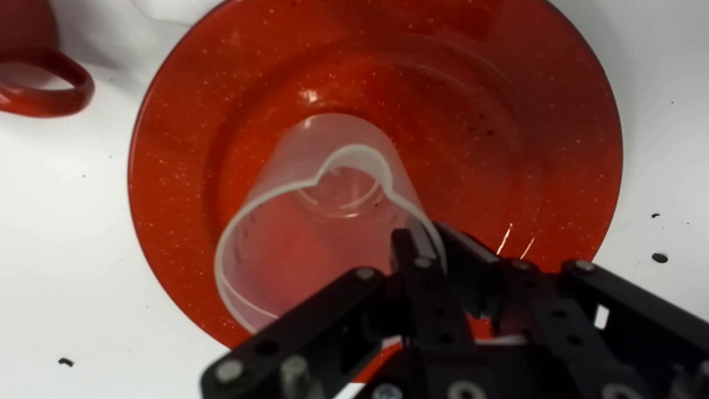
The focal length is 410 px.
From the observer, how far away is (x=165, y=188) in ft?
0.698

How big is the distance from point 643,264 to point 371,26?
0.250 meters

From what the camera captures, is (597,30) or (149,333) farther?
(149,333)

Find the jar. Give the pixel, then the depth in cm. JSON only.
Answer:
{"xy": [327, 233], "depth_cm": 23.3}

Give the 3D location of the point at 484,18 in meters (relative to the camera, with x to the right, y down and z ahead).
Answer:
(0.056, -0.079, 0.176)

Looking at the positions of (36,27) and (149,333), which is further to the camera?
(149,333)

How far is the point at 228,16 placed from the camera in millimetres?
172

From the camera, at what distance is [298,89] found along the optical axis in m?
0.205

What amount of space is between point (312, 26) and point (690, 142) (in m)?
0.231

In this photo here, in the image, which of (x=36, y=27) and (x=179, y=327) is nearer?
(x=36, y=27)

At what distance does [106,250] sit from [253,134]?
13.3 centimetres

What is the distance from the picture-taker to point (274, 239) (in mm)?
212

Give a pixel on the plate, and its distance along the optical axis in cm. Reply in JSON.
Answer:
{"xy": [532, 111], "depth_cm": 20.3}

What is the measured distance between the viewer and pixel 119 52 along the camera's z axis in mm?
205

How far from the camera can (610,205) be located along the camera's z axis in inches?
8.55

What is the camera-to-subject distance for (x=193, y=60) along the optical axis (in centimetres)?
18.1

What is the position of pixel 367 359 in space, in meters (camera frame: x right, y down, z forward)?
(0.004, 0.047, 0.120)

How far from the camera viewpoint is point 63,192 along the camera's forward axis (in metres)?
0.240

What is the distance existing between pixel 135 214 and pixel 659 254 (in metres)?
0.333
